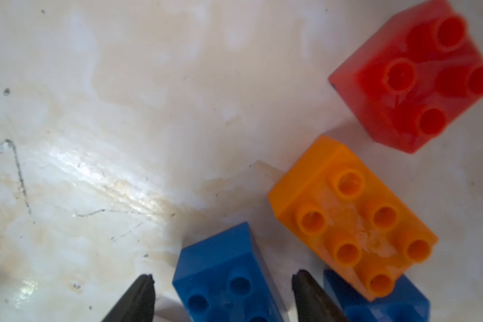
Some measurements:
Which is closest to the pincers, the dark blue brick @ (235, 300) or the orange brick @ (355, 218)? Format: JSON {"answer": "dark blue brick"}
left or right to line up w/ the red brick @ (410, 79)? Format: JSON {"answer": "right"}
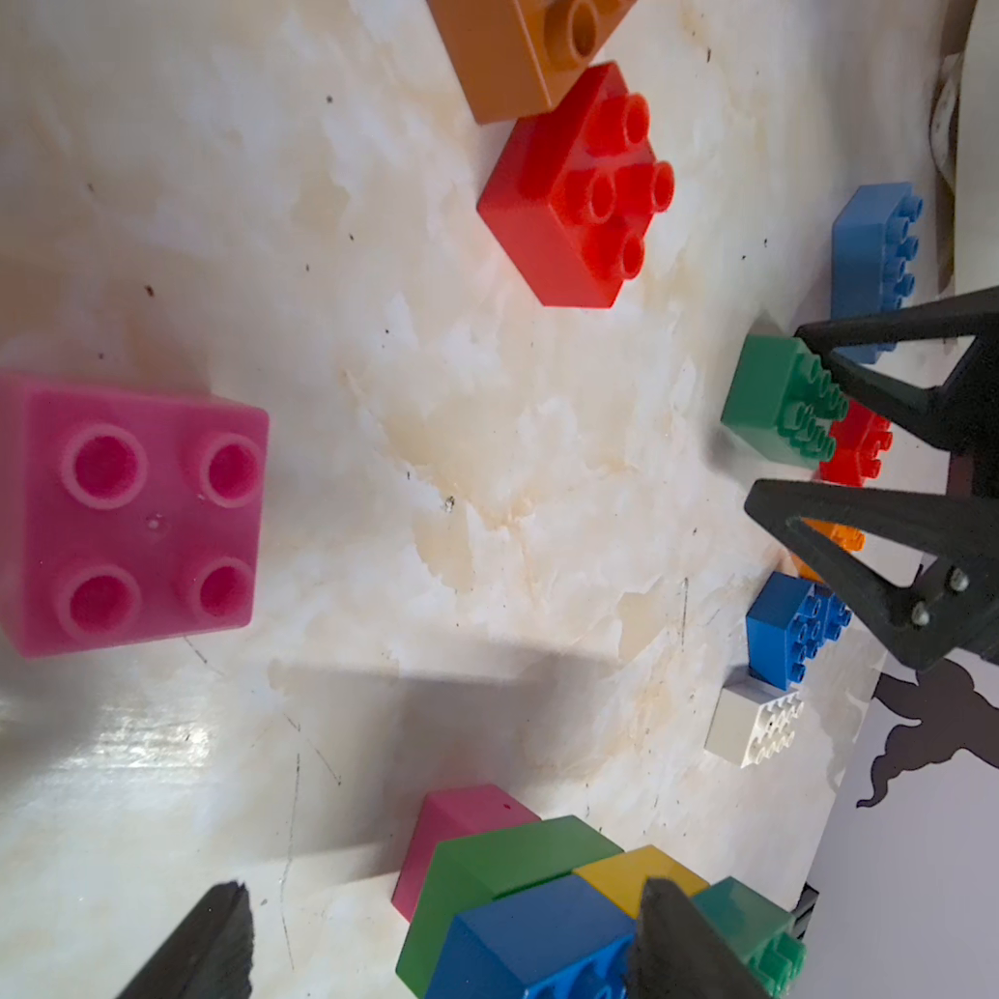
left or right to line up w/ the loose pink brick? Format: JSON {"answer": "left"}
